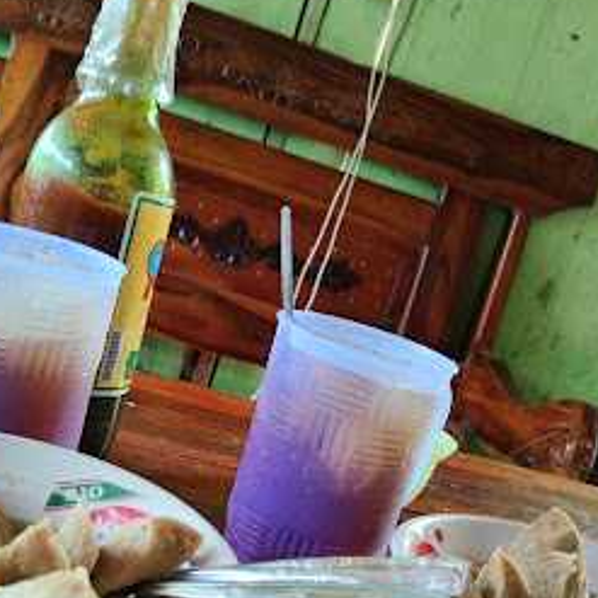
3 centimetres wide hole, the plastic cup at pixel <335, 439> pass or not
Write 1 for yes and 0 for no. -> 0
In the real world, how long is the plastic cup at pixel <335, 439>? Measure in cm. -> 10.7
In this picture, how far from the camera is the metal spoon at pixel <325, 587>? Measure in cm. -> 48.9
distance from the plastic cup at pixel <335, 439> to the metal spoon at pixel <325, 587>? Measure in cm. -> 11.6
